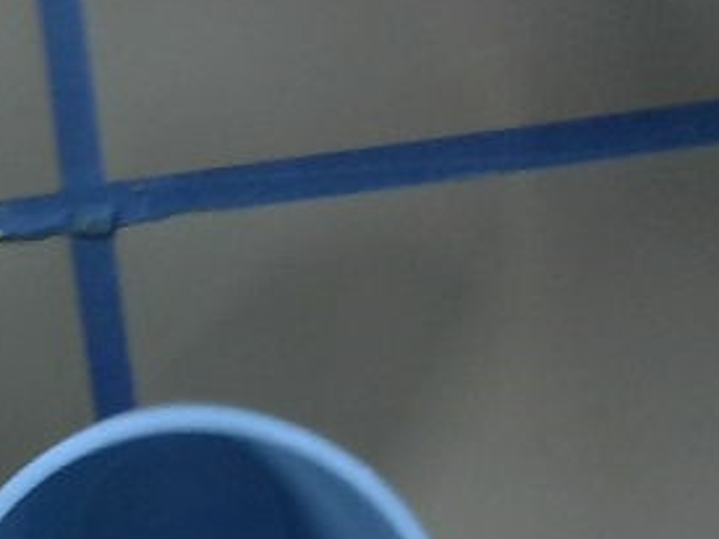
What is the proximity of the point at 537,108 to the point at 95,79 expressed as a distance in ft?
0.337

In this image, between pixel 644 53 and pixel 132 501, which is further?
pixel 644 53

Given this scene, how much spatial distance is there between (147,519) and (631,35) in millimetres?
159

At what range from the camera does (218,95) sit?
28.3cm

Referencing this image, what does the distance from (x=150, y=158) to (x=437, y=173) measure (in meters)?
0.067

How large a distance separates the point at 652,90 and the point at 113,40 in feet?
0.412

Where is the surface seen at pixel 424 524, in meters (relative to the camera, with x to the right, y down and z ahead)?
(0.015, 0.060, 0.289)

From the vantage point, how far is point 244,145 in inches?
11.15

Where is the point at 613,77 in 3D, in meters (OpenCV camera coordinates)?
(0.058, -0.044, 0.298)

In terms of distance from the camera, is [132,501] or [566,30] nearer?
[132,501]

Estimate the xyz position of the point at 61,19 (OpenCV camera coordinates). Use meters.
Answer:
(-0.068, -0.058, 0.277)

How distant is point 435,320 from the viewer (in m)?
0.290

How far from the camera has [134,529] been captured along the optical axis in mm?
275

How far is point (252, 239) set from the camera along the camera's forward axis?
0.283 metres

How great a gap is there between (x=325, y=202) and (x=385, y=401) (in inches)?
1.92

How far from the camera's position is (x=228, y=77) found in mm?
283

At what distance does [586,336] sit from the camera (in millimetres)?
296

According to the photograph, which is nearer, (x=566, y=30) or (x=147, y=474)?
(x=147, y=474)

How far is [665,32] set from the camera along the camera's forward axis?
0.300 m

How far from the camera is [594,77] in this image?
0.297m
